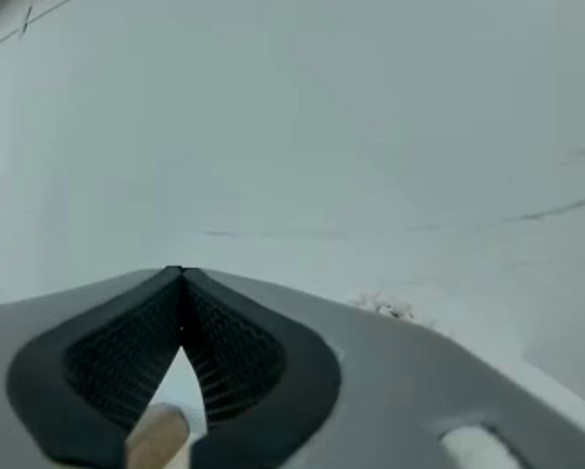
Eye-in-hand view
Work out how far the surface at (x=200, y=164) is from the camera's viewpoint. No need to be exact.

Around 62 centimeters

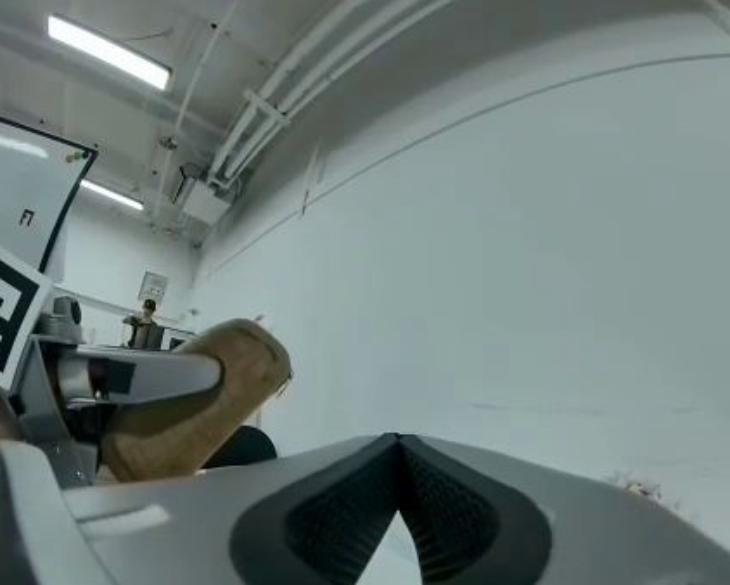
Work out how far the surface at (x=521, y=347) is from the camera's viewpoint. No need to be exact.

Around 55 centimeters

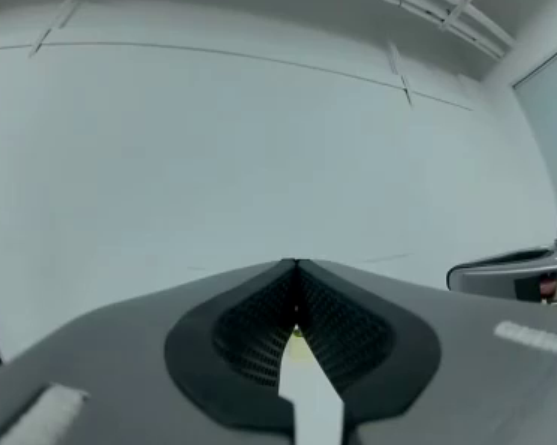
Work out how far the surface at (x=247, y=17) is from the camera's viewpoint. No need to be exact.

Around 103 centimeters

